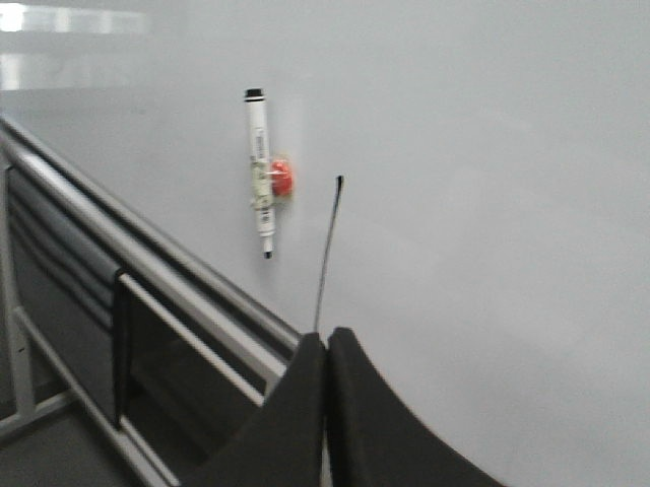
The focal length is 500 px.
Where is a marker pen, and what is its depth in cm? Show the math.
Position in the image: (258, 132)
Edge pixels: (254, 88), (267, 258)
Span in the image = sqrt((267 - 254)^2 + (258 - 88)^2) = 170 px
Real span ≈ 14.1 cm
Depth = focal length * real span / span in the image = 500 * 14.1 / 170 = 41.5 cm
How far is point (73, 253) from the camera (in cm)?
74.0
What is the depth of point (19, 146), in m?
0.83
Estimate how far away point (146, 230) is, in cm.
57.4
